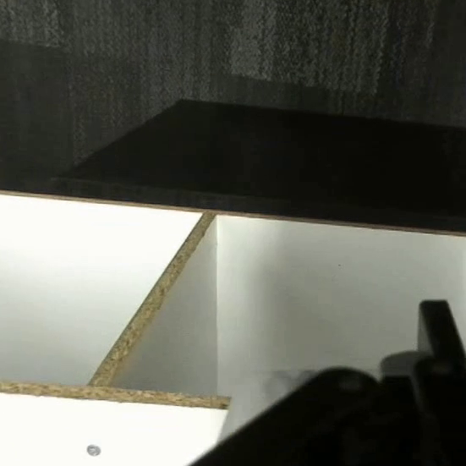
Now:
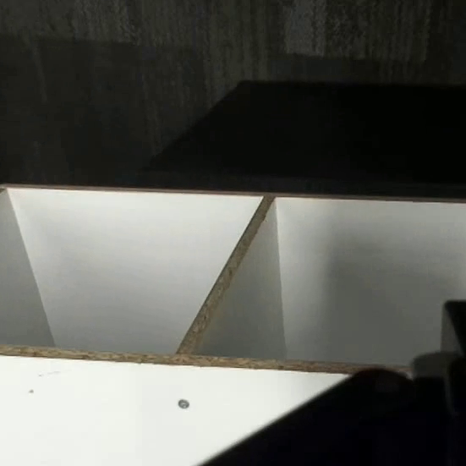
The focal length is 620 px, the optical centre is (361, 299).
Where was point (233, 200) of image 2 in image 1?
[167, 214]
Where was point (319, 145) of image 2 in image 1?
[266, 166]
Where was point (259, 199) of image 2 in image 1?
[198, 215]
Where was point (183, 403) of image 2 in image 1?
[93, 450]
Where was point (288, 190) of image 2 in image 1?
[231, 209]
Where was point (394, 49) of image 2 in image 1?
[345, 79]
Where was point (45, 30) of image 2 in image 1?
out of view
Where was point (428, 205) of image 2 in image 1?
[387, 232]
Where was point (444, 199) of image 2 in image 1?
[404, 227]
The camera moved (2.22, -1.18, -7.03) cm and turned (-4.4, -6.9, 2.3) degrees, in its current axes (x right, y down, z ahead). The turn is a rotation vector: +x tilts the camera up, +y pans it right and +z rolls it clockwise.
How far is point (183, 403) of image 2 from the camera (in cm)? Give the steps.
Same point in image 1: (93, 450)
Lens distortion: small
With the camera's turn undone = (93, 450) rotated by (4.4, 6.9, -2.3) degrees = (186, 404)
Disparity in x = 186 - 183 = 3 px, too small to triangulate
Depth ≈ 42.3 cm
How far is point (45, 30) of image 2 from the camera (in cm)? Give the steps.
Same point in image 1: out of view, so can't triangulate
Depth ≈ 106.7 cm
